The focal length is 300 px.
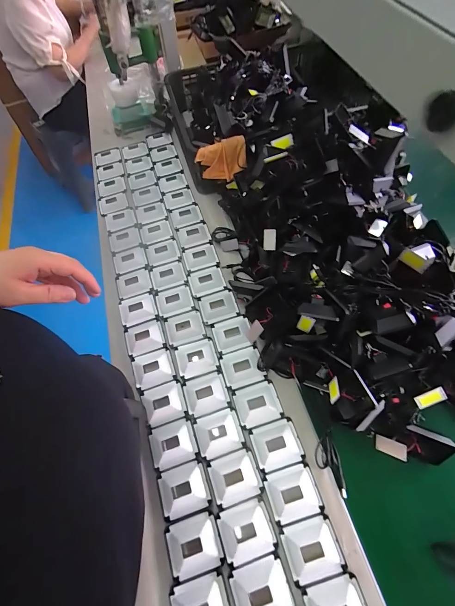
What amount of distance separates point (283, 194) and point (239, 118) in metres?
0.27

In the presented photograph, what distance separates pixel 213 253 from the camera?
2.308 ft

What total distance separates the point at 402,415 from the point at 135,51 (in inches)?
46.84

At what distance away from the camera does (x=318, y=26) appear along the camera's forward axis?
315 millimetres

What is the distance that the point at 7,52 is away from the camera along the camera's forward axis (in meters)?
1.10

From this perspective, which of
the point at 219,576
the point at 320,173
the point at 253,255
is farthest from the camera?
the point at 253,255

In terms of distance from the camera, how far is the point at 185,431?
0.55m

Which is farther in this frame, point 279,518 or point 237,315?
point 237,315

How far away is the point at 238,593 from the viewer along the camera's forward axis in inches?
18.26

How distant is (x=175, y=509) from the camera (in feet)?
1.65

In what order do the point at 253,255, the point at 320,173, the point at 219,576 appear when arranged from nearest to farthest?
1. the point at 219,576
2. the point at 320,173
3. the point at 253,255

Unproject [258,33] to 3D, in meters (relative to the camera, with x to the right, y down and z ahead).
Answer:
(0.129, -1.111, 1.127)

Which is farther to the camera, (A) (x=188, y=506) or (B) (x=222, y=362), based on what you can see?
(B) (x=222, y=362)

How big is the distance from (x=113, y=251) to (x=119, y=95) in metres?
0.58

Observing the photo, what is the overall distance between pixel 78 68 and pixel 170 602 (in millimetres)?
1721

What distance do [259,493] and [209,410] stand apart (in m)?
0.15

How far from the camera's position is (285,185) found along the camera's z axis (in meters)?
0.58

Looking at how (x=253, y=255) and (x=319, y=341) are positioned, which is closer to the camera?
(x=319, y=341)

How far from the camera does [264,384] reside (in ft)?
1.89

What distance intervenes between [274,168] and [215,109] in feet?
0.83

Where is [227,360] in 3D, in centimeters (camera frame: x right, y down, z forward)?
(-0.2, 11.2, 59.6)

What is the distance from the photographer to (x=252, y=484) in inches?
20.07

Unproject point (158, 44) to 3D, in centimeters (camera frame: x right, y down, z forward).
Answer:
(-20.6, -77.9, 81.2)
